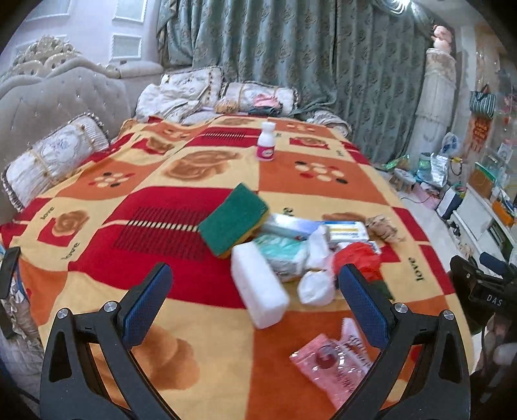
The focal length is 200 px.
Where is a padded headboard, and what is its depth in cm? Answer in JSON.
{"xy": [103, 94], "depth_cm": 83.3}
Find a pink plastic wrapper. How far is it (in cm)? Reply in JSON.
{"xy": [336, 365], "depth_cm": 14.3}
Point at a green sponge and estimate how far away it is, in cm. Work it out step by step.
Location: (243, 212)
Edges: (208, 246), (258, 196)
Span in pixels = √((258 - 208)² + (246 - 196)²) = 71 px
True span ≈ 9.5 cm
Distance = focal length · true span / span in pixels = 200 · 9.5 / 71 = 26.8 cm
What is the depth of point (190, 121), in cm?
131.8
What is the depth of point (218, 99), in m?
1.57
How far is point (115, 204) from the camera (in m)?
0.40
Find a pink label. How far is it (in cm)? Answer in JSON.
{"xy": [264, 153], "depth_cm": 53.7}
